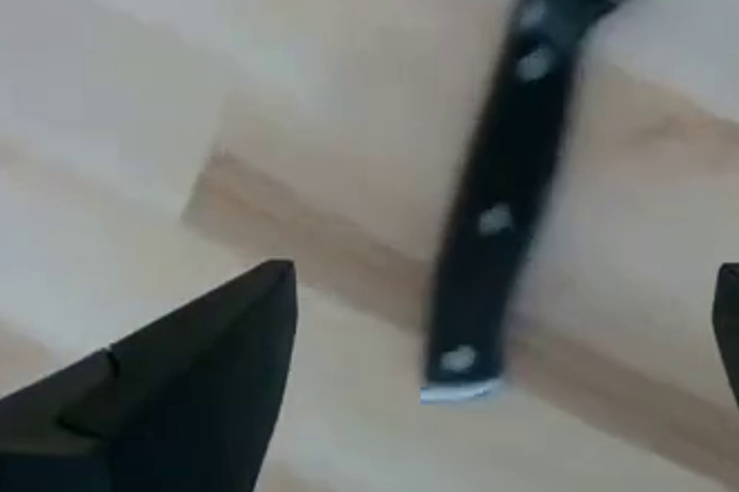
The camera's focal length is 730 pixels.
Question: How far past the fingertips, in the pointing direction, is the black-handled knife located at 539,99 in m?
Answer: To be level with the black-handled knife located at 539,99, the gripper must still advance 0.063 metres.

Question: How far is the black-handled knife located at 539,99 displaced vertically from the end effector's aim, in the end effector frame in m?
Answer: The vertical component of the black-handled knife located at 539,99's offset from the gripper axis, in the wrist image, is 0.013 metres up.

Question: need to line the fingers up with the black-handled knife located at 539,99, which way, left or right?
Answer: From the hand's current position, the black-handled knife located at 539,99 is to the right.

